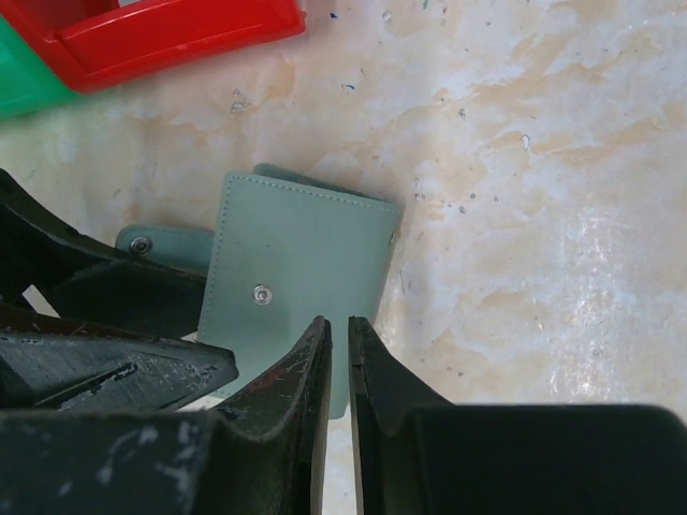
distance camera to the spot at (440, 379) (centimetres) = 21.8
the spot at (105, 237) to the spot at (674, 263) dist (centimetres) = 28.2
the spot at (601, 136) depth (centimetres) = 19.1
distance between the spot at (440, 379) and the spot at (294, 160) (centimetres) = 12.7
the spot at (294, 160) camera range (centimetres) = 22.9
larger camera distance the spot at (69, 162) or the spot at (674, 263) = spot at (69, 162)
